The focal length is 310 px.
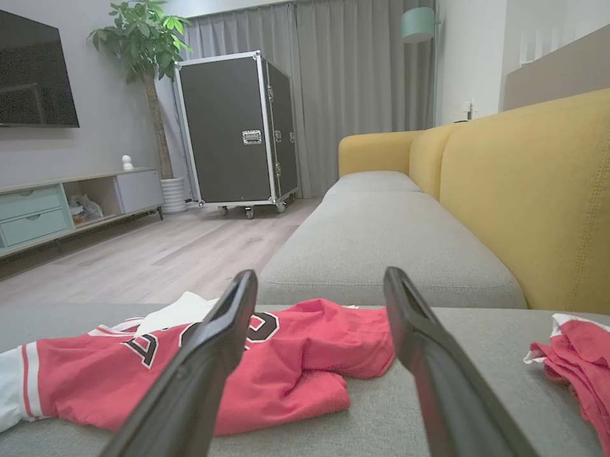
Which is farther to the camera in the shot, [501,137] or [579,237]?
[501,137]

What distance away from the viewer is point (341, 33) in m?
3.298

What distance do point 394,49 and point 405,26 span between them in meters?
0.467

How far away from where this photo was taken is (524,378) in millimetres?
273

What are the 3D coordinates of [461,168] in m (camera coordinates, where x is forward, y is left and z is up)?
(1.142, -0.572, 0.219)

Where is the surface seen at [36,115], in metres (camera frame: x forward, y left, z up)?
(2.191, 1.822, 0.770)

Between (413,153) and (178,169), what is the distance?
2.698m

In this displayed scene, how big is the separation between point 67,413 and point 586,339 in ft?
1.523

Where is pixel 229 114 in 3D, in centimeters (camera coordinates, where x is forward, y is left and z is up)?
(259.2, 60.2, 90.2)

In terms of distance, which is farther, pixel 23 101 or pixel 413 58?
pixel 413 58

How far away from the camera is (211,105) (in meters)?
2.603

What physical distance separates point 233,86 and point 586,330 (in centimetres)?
268.4

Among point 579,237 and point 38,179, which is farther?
point 38,179

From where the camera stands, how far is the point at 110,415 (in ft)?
0.830

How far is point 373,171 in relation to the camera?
8.865 ft

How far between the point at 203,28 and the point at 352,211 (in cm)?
343.5

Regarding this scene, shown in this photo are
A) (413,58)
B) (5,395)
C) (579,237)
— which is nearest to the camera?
(5,395)

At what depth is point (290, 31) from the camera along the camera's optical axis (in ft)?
11.107

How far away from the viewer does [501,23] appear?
4.949ft

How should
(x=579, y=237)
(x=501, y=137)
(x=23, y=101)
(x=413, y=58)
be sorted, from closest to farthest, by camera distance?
(x=579, y=237)
(x=501, y=137)
(x=23, y=101)
(x=413, y=58)

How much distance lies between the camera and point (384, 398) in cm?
26.0

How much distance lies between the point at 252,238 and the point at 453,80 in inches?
78.08

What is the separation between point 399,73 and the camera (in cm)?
327.1
